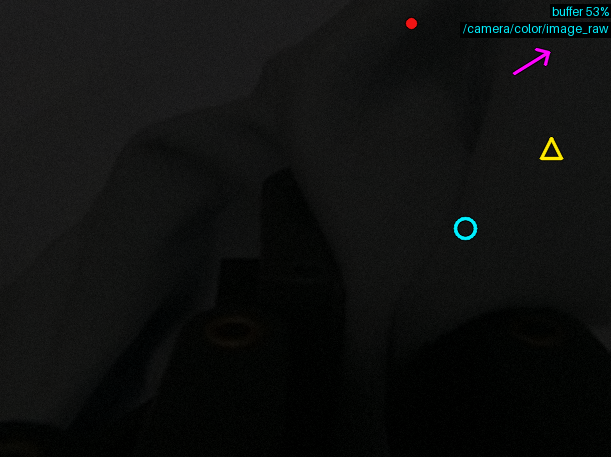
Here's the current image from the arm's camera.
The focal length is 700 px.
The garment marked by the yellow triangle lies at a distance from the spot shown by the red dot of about 2.9 centimeters.
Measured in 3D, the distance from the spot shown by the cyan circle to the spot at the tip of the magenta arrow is 2.9 centimeters.
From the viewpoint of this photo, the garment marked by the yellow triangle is 9.1 centimeters away.
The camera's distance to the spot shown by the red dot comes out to 10.3 centimeters.
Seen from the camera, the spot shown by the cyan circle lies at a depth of 8.6 centimeters.
